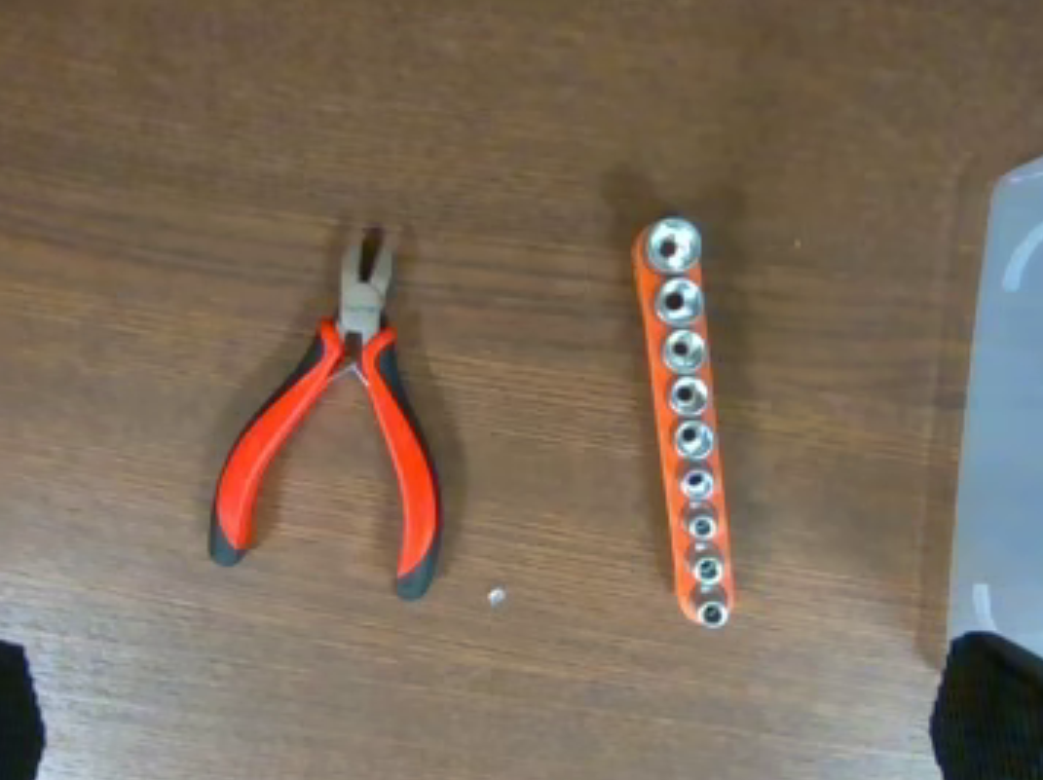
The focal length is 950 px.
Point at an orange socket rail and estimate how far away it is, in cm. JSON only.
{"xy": [670, 281], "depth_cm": 27.1}
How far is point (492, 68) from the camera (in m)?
0.293
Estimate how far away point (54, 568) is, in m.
0.303
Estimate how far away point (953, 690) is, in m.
0.094
